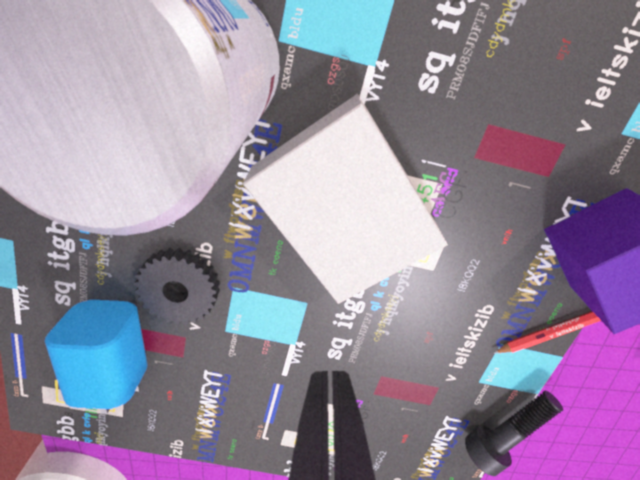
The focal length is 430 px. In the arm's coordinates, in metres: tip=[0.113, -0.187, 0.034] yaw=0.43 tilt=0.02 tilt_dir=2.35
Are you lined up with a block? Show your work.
Block: at (604, 258)
Spot straight below the gripper: (328, 226)
Offset right in the picture ≈ 0.129 m
Offset up in the picture ≈ -0.012 m
Picture right, in the arm's axes = (cos(yaw), sin(yaw)) = (cos(0.43), sin(0.43)) = (0.909, 0.417)
Picture up, in the arm's axes = (-sin(yaw), cos(yaw)) = (-0.417, 0.909)
Move = offset right × picture right + offset up × picture up = 0.129 × (0.909, 0.417) + (-0.012) × (-0.417, 0.909) = (0.122, 0.043) m
Target = tip + move = (0.113, -0.187) + (0.122, 0.043) = (0.235, -0.144) m
Length of the move = √(0.122² + 0.043²) = 0.129 m
Lined up (within 0.02 m)? 0.129 ≥ 0.02, so no
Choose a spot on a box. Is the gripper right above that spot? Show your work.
Box: at (345, 202)
Spot straight below the gripper: (328, 226)
Offset right in the picture ≈ 0.008 m
Offset up in the picture ≈ 0.013 m
Picture right, in the arm's axes = (cos(yaw), sin(yaw)) = (cos(0.43), sin(0.43)) = (0.909, 0.417)
Picture up, in the arm's axes = (-sin(yaw), cos(yaw)) = (-0.417, 0.909)
Move = offset right × picture right + offset up × picture up = 0.008 × (0.909, 0.417) + 0.013 × (-0.417, 0.909) = (0.002, 0.015) m
Target = tip + move = (0.113, -0.187) + (0.002, 0.015) = (0.115, -0.172) m
Length of the move = √(0.002² + 0.015²) = 0.015 m
Lined up (within 0.02 m)? 0.015 < 0.02, so yes
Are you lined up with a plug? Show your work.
Plug: at (98, 354)
Spot straight below the gripper: (328, 226)
Offset right in the picture ≈ -0.125 m
Offset up in the picture ≈ -0.067 m
Picture right, in the arm's axes = (cos(yaw), sin(yaw)) = (cos(0.43), sin(0.43)) = (0.909, 0.417)
Picture up, in the arm's axes = (-sin(yaw), cos(yaw)) = (-0.417, 0.909)
Move = offset right × picture right + offset up × picture up = -0.125 × (0.909, 0.417) + (-0.067) × (-0.417, 0.909) = (-0.086, -0.113) m
Target = tip + move = (0.113, -0.187) + (-0.086, -0.113) = (0.027, -0.300) m
Length of the move = √((-0.086)² + (-0.113)²) = 0.142 m
Lined up (within 0.02 m)? 0.142 ≥ 0.02, so no
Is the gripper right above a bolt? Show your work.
Bolt: at (509, 434)
Spot straight below the gripper: (328, 226)
Offset right in the picture ≈ 0.120 m
Offset up in the picture ≈ -0.162 m
Picture right, in the arm's axes = (cos(yaw), sin(yaw)) = (cos(0.43), sin(0.43)) = (0.909, 0.417)
Picture up, in the arm's axes = (-sin(yaw), cos(yaw)) = (-0.417, 0.909)
Move = offset right × picture right + offset up × picture up = 0.120 × (0.909, 0.417) + (-0.162) × (-0.417, 0.909) = (0.177, -0.097) m
Target = tip + move = (0.113, -0.187) + (0.177, -0.097) = (0.290, -0.284) m
Length of the move = √(0.177² + (-0.097)²) = 0.202 m
Lined up (within 0.02 m)? 0.202 ≥ 0.02, so no
